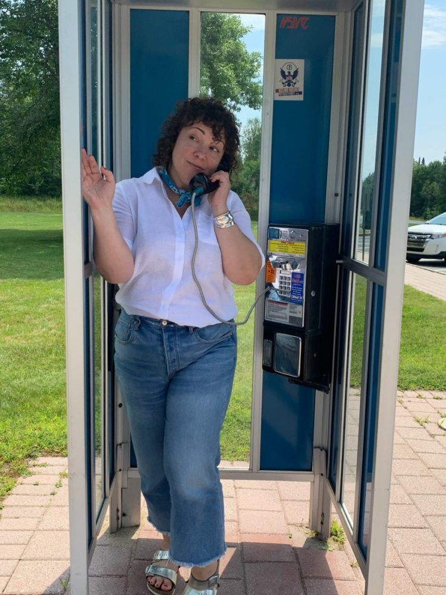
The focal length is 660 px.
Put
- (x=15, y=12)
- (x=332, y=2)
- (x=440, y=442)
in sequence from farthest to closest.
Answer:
(x=15, y=12)
(x=440, y=442)
(x=332, y=2)

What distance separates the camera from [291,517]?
366 centimetres

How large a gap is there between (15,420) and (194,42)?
339 cm

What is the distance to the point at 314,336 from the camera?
3.15 metres

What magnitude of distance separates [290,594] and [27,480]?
6.23 feet

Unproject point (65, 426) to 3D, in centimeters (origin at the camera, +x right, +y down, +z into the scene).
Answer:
(-122, 100, 507)

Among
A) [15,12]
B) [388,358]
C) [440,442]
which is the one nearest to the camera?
[388,358]

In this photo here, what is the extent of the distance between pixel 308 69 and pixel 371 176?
769 mm

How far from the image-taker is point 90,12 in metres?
2.34

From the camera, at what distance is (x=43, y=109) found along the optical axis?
47.5 ft

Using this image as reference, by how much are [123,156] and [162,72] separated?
0.44 meters

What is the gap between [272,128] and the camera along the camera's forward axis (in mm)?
3197

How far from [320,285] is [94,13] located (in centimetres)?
153

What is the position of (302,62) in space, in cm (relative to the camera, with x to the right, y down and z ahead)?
(38, -112, 314)

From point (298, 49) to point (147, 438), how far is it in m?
1.94

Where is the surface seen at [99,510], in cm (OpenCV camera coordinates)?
(-54, 92, 283)

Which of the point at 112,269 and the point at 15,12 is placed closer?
the point at 112,269

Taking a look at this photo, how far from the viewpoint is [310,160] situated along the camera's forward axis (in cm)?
322

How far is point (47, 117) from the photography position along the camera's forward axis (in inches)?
566

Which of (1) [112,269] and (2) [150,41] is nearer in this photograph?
(1) [112,269]

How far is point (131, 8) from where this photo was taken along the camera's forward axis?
3.09 metres

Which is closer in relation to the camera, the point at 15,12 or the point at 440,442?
the point at 440,442

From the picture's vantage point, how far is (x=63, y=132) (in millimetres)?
2039
